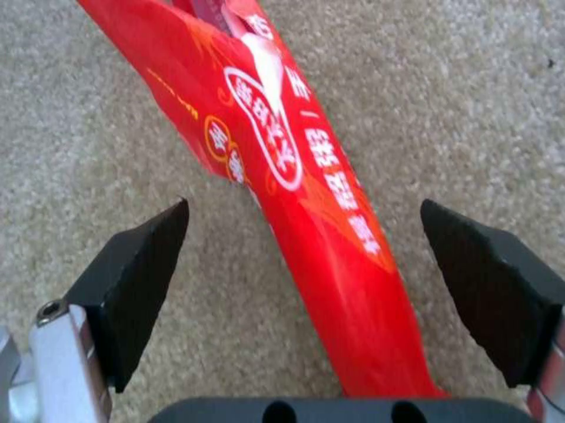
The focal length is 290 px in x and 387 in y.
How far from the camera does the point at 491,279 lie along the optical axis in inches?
3.30

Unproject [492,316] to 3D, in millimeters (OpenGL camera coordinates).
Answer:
(63, -24, -83)

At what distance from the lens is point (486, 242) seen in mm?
86

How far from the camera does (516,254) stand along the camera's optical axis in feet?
0.268

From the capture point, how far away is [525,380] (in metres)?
0.074

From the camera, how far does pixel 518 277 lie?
75 mm

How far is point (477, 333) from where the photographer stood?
9.1 cm

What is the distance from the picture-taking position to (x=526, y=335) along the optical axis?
0.072 metres

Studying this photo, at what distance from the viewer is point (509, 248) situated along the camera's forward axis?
0.276ft

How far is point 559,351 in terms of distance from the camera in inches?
2.73
